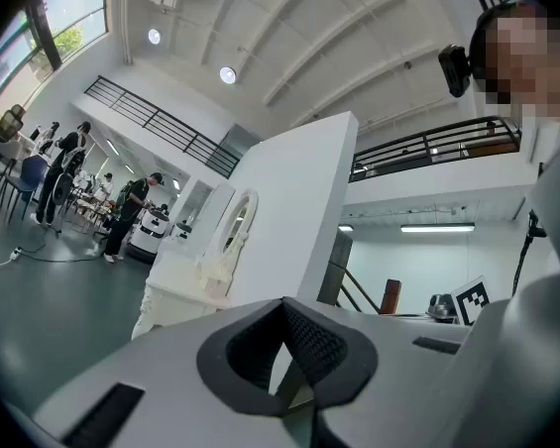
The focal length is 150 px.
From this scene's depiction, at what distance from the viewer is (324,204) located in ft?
1.921

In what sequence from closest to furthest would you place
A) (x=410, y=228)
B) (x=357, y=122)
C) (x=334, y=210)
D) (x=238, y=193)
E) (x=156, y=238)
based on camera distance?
(x=334, y=210), (x=357, y=122), (x=238, y=193), (x=410, y=228), (x=156, y=238)

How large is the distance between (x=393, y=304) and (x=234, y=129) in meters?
6.216

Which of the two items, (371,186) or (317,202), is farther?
(371,186)

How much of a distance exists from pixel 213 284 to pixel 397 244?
3508 millimetres

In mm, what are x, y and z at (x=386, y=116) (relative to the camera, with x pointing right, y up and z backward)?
(3295, 3365, -3424)

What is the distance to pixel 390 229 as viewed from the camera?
2.984 metres

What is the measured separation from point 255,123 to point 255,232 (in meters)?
5.469

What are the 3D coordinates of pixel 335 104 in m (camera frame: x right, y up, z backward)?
(1.778, 3.881, -3.876)

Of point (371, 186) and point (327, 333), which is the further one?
point (371, 186)

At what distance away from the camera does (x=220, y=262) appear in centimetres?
111.0

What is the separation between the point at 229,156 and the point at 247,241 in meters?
4.457

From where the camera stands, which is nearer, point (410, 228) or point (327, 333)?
point (327, 333)

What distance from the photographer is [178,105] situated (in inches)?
133.77

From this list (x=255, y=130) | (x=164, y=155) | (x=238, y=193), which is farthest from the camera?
(x=255, y=130)

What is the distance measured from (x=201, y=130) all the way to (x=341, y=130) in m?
4.844

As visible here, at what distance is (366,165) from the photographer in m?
2.507

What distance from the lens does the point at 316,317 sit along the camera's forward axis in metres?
0.074

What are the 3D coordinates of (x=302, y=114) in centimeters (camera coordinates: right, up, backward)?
(81.7, 403.2, -470.6)

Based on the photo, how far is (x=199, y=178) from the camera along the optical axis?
388.6cm

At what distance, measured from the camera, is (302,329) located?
0.259ft

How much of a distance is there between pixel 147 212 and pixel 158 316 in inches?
118.86

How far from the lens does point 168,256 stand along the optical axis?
3.861ft
